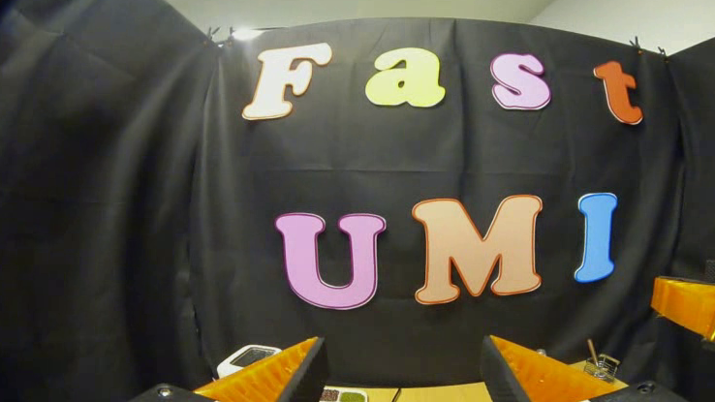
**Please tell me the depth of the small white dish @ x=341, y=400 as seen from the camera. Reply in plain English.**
Somewhere near 0.659 metres.

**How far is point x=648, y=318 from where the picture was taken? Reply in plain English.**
Roughly 0.624 metres from the viewpoint.

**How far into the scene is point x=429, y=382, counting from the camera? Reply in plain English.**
About 0.735 metres from the camera.

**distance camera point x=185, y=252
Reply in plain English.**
0.855 metres or so.

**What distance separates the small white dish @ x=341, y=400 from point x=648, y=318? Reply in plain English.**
About 1.045 metres.

